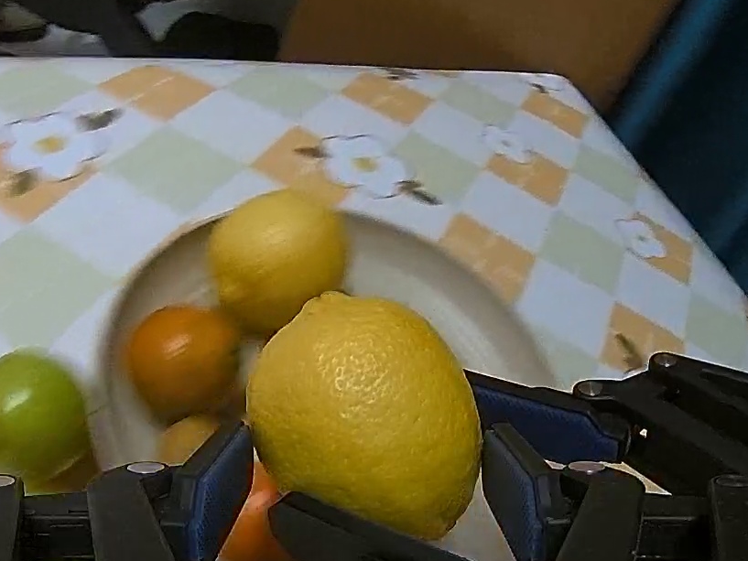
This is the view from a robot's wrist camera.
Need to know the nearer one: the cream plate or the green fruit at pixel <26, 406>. green fruit
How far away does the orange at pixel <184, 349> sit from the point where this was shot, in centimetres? 23.2
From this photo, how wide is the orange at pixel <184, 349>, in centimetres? 4.1
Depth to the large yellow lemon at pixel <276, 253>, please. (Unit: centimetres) 26.5
